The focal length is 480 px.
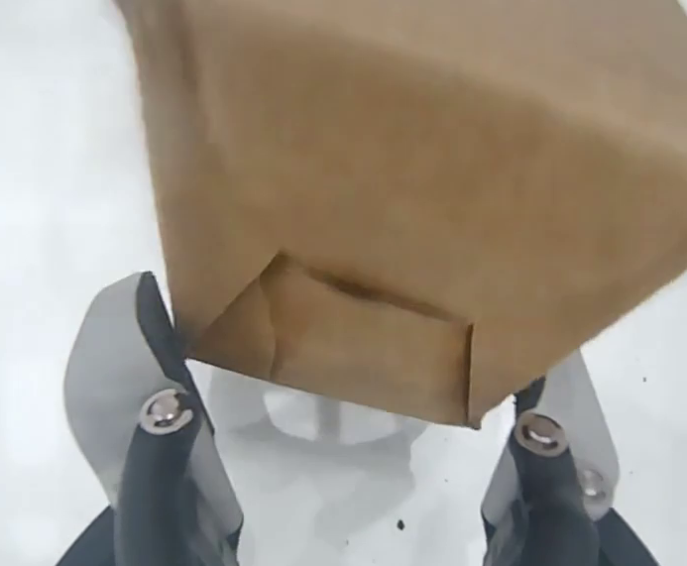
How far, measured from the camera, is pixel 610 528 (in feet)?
0.259

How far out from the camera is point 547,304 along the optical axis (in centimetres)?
6.6

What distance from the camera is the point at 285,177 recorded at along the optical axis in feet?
0.191

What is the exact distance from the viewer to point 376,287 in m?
0.072

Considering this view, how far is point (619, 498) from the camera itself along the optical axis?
150 millimetres

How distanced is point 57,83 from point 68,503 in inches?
5.06

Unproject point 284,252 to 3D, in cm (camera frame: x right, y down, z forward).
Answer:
(-0.9, -0.4, 6.9)

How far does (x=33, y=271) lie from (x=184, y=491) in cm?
10.3

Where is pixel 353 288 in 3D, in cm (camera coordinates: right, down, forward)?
(0.2, 0.1, 7.3)

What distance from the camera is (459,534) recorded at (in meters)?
0.143

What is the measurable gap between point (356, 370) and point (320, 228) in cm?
3.9

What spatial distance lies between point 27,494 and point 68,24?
146 mm

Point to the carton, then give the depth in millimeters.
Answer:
[426, 126], 49 millimeters

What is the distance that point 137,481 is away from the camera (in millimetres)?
74

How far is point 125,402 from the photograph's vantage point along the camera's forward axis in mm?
85

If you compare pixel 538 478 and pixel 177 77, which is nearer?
pixel 177 77

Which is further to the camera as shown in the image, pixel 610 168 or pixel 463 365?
pixel 463 365

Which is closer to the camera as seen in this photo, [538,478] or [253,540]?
[538,478]
